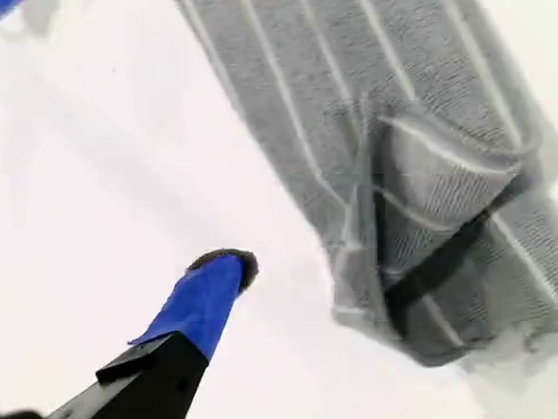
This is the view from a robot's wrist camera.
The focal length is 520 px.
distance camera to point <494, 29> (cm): 17.5
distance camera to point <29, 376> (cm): 32.7
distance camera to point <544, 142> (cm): 17.3
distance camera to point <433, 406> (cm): 21.4
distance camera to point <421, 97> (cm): 18.2
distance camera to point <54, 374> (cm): 31.5
